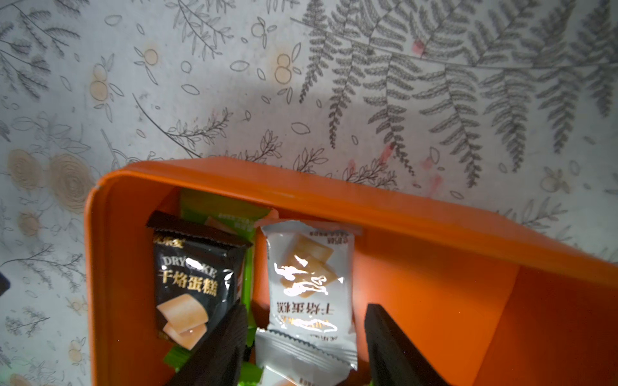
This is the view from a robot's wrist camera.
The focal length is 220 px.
- If the image gets a direction arrow showing which way the black packet at (198, 253) must move to reach the gripper, does it point right or left?
- right
- From which side should air be blown at the black packet at (198, 253) to move it away from the photo's middle, left or right?
- right
